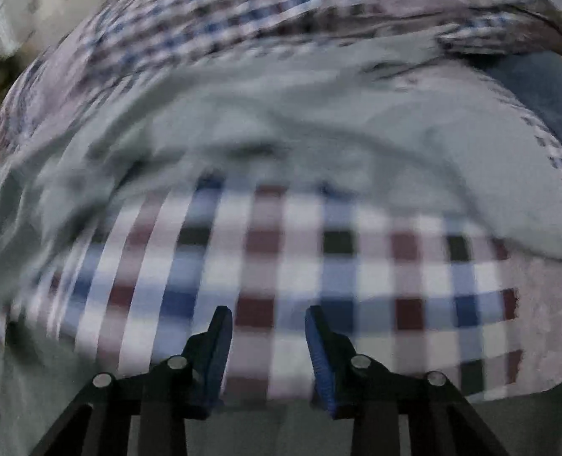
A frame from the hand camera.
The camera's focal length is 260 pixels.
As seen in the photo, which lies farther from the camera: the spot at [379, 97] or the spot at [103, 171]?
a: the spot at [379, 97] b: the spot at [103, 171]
a: the spot at [379, 97]
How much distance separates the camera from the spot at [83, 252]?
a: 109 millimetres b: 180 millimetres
b: 180 millimetres
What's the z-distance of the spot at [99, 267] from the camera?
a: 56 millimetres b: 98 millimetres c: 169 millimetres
c: 169 millimetres
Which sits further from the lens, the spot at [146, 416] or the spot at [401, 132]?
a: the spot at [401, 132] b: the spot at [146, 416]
a: the spot at [401, 132]
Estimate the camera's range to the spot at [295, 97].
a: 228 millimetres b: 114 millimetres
a: 228 millimetres
